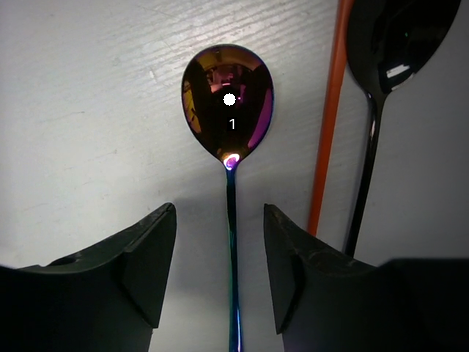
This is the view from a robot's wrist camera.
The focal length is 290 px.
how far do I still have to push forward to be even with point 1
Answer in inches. roughly 0.7 inches
